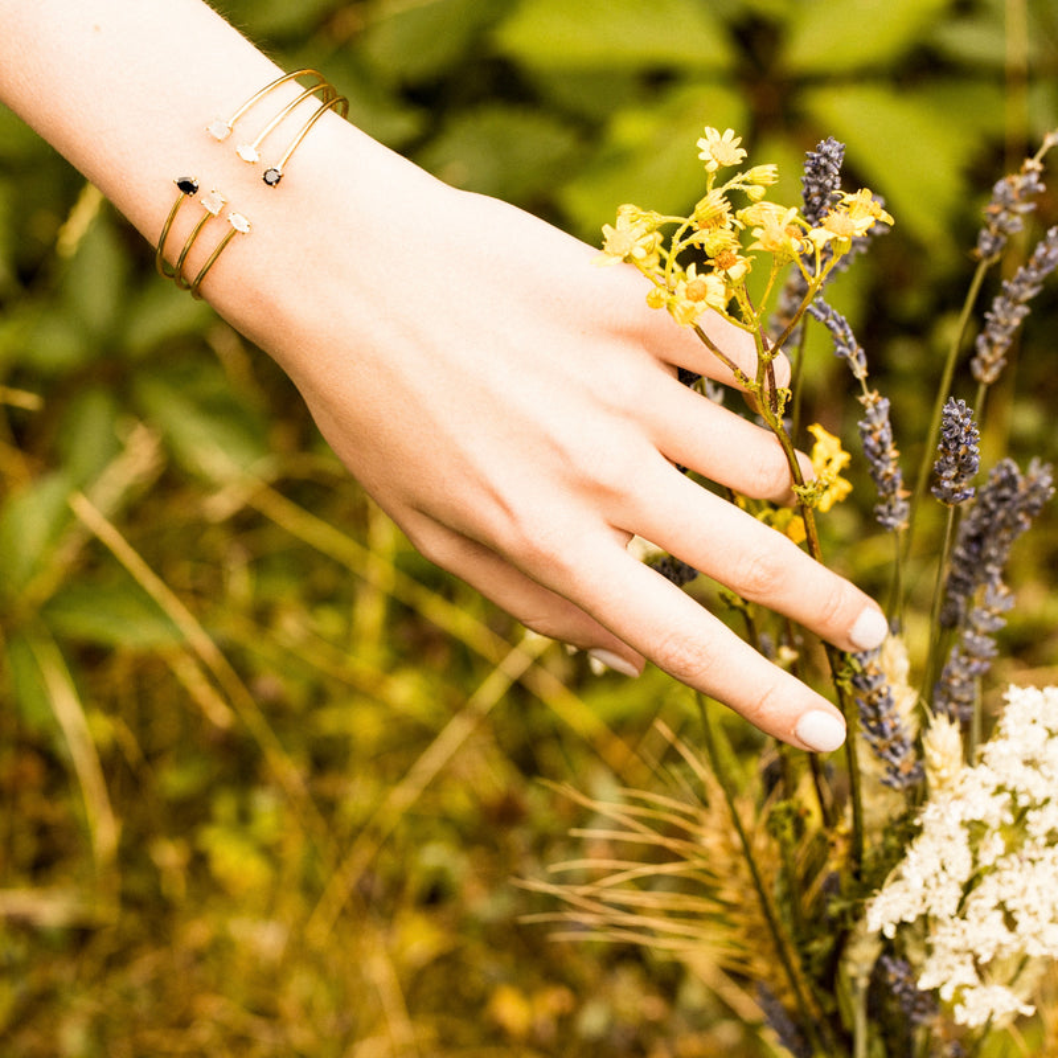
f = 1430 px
[request] hey which is further back, the lavender sprig @ <884, 463> or the stacked bracelet @ <250, 158>
Format: JSON
[reply] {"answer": "stacked bracelet"}
[request] Estimate the distance between the camera and the yellow flower cluster @ <730, 237>. (Unit: inches) Format: JSON
[reply] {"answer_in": 11}
[request] Let me know the depth of the spot at <614, 360>. (Unit: inches) Format: JSON
[reply] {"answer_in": 14}
[request] I'd like the distance from the camera to the spot at <590, 466>. (Unit: inches) Format: JSON
[reply] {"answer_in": 14}
[request] Depth to the spot at <680, 509>, please. (Unit: inches) Format: JSON
[reply] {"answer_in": 14}
[request] From the spot at <614, 360>, how far is the lavender sprig @ <884, 463> (inches)? Format: JSON
[reply] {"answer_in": 3}
[request] Find the distance between the spot at <533, 400> and the camera. (Unit: inches) Format: JSON
[reply] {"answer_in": 14}
